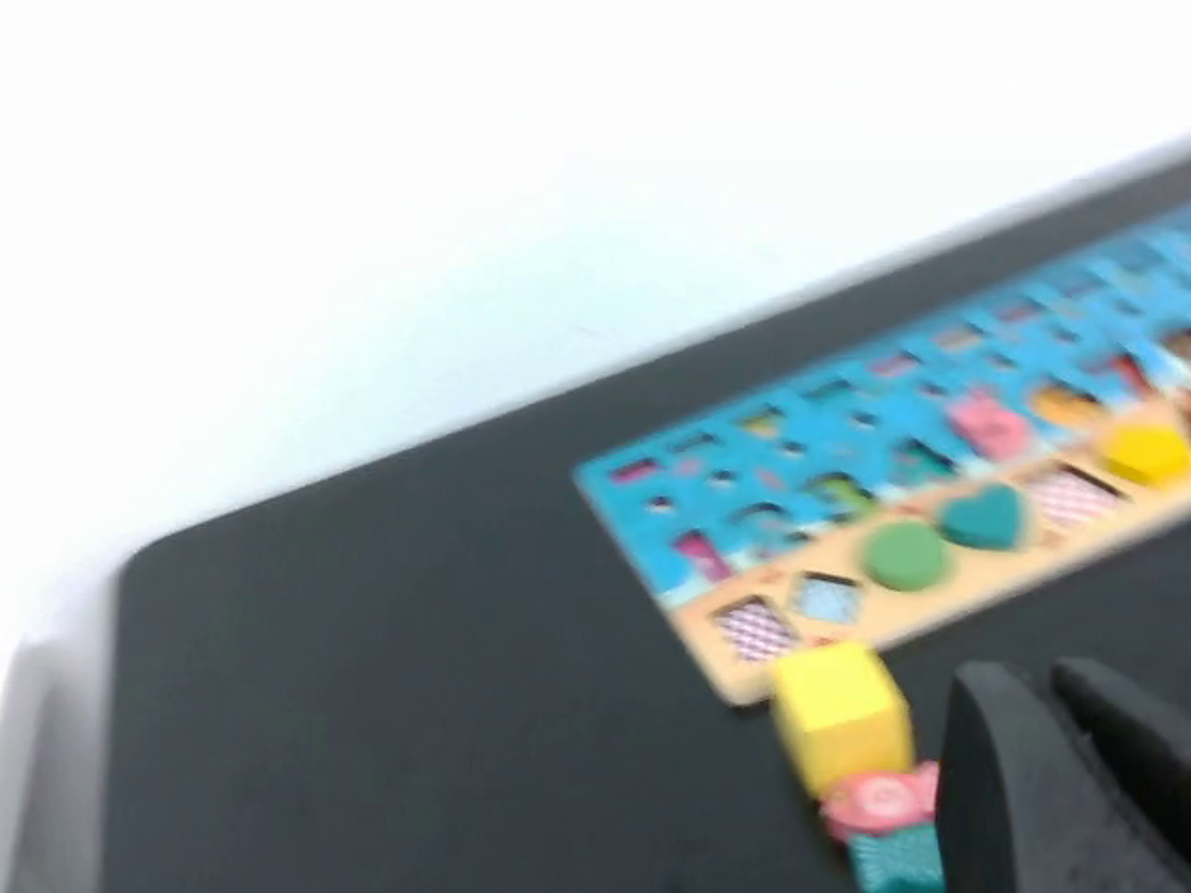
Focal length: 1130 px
(1) Let me know the depth of the yellow cube at <838, 707>. Reply in plain English.
Solution: From the viewpoint of this photo, the yellow cube at <838, 707> is 388 mm away.
(2) Ignore everything else; how wide is the yellow cube at <838, 707>? Reply in plain English.
Solution: The real-world width of the yellow cube at <838, 707> is close to 48 mm.
